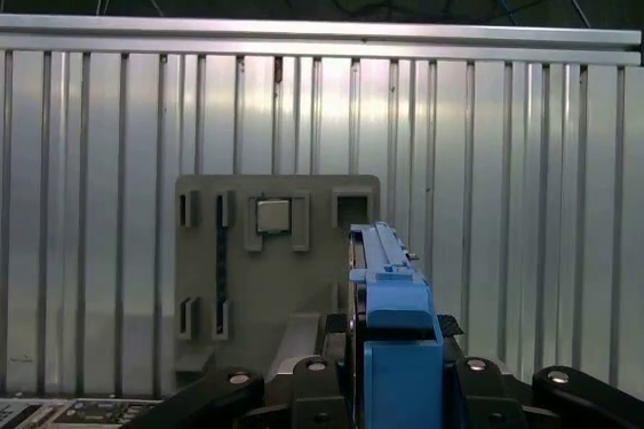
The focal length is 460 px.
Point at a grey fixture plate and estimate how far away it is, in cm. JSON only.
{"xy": [259, 259], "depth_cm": 45.9}
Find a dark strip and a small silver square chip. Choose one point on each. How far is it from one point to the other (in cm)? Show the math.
Dark strip: at (221, 270), depth: about 45.1 cm
Small silver square chip: at (271, 214), depth: about 45.1 cm
Difference across the image: about 7.6 cm
Depth difference = 45.1 - 45.1 = 0.0 cm
Straight-line distance = sqrt(difference across the image^2 + depth difference^2) = sqrt(7.6^2 + 0.0^2) = 7.6 cm
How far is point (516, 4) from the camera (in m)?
1.309
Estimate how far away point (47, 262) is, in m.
0.465
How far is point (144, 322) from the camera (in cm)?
46.5
